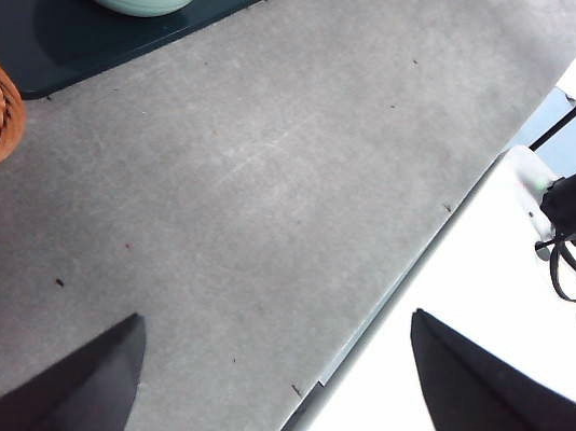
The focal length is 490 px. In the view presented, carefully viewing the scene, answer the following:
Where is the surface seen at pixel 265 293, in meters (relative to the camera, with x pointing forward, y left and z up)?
(0.333, 0.015, -0.053)

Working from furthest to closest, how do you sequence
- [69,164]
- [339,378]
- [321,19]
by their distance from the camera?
1. [321,19]
2. [339,378]
3. [69,164]

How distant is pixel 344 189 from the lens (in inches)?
15.64

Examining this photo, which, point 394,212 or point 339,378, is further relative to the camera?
point 394,212

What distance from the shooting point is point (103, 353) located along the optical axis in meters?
0.099

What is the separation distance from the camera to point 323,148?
15.88 inches

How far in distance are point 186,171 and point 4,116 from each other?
12.4 cm

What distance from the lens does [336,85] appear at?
0.437 metres

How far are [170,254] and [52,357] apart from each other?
8.8 cm

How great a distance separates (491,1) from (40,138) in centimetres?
55.4

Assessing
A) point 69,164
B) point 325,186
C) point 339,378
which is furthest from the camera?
point 325,186

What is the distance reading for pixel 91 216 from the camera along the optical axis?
0.300 metres

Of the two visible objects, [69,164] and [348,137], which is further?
[348,137]

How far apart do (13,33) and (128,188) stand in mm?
126

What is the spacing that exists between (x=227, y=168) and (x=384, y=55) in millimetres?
225

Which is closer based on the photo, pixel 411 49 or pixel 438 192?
pixel 438 192

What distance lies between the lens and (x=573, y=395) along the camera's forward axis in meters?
0.424

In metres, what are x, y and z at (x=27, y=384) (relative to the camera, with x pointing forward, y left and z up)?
(0.087, 0.046, -0.030)

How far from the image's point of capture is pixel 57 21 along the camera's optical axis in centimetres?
33.4

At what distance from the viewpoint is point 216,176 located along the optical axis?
1.147 ft

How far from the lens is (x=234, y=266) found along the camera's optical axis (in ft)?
1.084

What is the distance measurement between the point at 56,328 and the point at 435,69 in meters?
0.426

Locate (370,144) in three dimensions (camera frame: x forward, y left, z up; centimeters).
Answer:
(42.9, -7.2, 6.2)
